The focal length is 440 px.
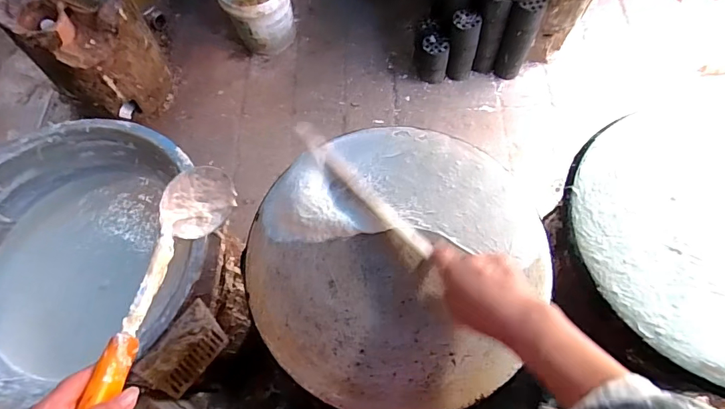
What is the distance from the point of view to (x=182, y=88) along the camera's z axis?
177.7 centimetres

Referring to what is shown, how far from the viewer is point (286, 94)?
1737 millimetres

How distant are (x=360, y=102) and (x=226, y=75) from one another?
1.895 feet

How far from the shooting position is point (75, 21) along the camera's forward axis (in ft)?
4.713

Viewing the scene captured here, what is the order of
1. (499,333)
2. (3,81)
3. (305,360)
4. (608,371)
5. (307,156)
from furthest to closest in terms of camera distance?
(3,81) → (307,156) → (305,360) → (499,333) → (608,371)

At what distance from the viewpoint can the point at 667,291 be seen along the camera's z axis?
50.0 centimetres

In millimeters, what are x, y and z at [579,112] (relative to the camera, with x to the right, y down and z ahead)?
(793, -337, 1585)

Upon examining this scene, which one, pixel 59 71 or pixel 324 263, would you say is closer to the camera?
pixel 324 263

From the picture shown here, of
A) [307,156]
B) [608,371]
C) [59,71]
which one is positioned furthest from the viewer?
[59,71]

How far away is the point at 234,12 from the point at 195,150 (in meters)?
0.532

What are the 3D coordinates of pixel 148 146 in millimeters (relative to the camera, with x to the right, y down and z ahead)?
(-413, -113, 855)

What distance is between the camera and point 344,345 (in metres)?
0.508

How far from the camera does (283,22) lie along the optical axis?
172.2 centimetres

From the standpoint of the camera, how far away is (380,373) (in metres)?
0.497

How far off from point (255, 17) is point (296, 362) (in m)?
1.471

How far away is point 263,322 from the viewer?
1.752 ft

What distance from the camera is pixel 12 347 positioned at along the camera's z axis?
0.821 meters

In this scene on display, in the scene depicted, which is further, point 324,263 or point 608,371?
point 324,263

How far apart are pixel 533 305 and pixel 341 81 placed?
148.1cm

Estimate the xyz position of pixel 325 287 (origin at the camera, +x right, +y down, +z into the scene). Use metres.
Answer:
(-0.044, 0.100, 0.533)

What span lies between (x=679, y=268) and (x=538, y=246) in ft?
0.531

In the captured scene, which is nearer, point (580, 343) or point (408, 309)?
point (580, 343)

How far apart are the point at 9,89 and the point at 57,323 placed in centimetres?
146.0
